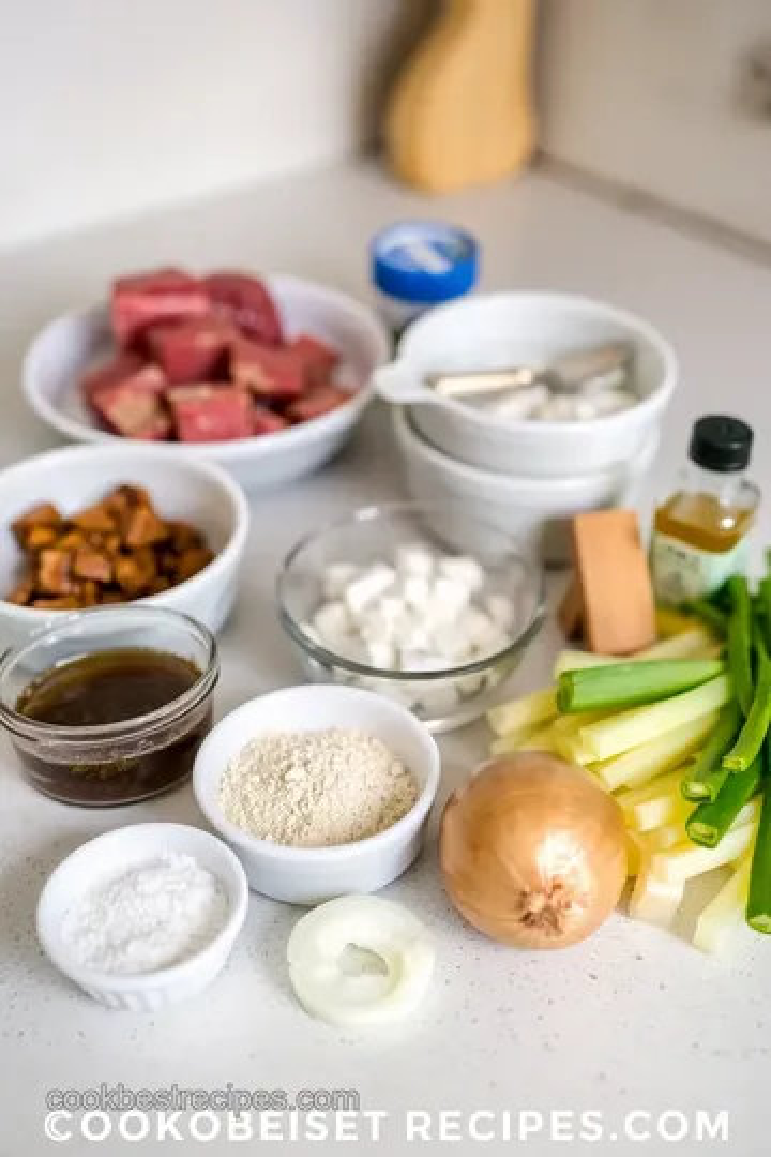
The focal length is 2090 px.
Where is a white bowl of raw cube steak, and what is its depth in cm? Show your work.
Position in the image: (213, 371)
Endpoints: (24, 367), (371, 371)
Size in the image = sqrt((371 - 24)^2 + (371 - 367)^2) = 347 px
Actual size ≈ 19.7 cm
Distance = focal length * actual size / size in the image = 2090 * 19.7 / 347 = 118.7 cm
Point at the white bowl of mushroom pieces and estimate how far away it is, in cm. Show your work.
Position in the image: (536, 406)
Endpoints: (375, 376), (673, 391)
Size in the image = sqrt((673 - 375)^2 + (391 - 376)^2) = 298 px
Actual size ≈ 15.9 cm
Distance = focal length * actual size / size in the image = 2090 * 15.9 / 298 = 111.5 cm
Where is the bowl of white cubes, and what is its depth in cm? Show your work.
Position in the image: (412, 607)
Endpoints: (279, 581), (536, 633)
Size in the image = sqrt((536 - 279)^2 + (633 - 581)^2) = 262 px
Actual size ≈ 13.0 cm
Distance = focal length * actual size / size in the image = 2090 * 13.0 / 262 = 103.7 cm
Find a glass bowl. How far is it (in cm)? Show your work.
Position in the image: (380, 545)
Endpoints: (283, 564), (530, 641)
Size in the image = sqrt((530 - 283)^2 + (641 - 564)^2) = 259 px
Actual size ≈ 13.1 cm
Distance = focal length * actual size / size in the image = 2090 * 13.1 / 259 = 105.7 cm
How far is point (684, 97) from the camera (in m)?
1.40
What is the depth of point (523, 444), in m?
1.06
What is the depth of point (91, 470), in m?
1.10
